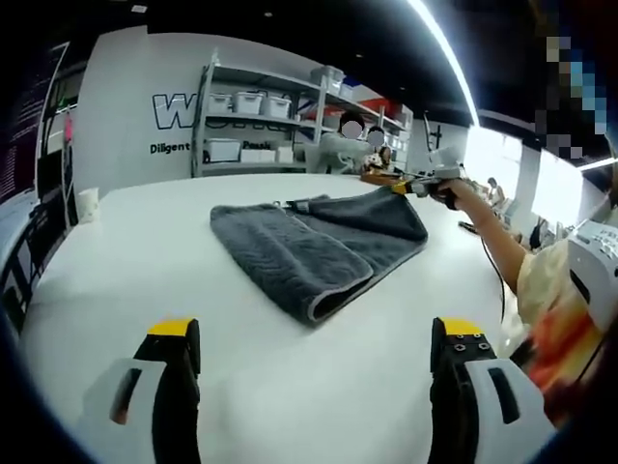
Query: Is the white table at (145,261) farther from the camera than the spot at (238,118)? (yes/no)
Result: no
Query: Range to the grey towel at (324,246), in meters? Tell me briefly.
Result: The grey towel at (324,246) appears at a camera distance of 0.340 meters.
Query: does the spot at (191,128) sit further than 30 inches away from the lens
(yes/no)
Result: yes
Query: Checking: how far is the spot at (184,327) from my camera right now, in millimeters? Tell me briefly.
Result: Seen from the camera, the spot at (184,327) lies at a depth of 86 millimeters.
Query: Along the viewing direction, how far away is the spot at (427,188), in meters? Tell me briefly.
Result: The camera sees the spot at (427,188) at a depth of 0.402 meters.
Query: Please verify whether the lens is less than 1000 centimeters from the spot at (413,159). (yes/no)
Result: yes
